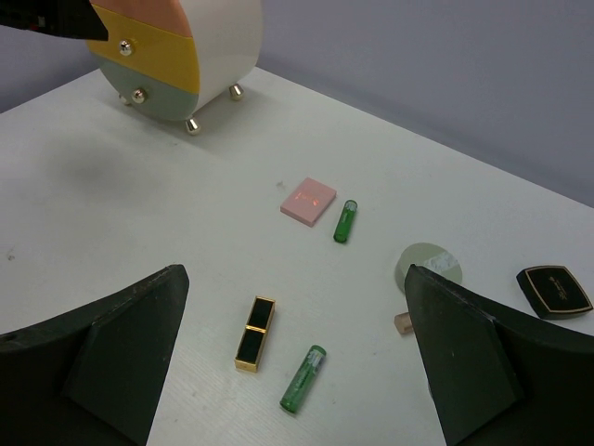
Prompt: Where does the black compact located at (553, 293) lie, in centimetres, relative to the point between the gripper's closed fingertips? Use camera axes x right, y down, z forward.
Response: (31.5, 6.6, 28.9)

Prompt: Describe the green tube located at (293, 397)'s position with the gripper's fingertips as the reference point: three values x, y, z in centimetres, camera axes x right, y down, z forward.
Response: (0.0, 14.6, 19.8)

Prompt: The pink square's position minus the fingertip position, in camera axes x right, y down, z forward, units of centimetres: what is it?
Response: (1.8, -4.4, 36.6)

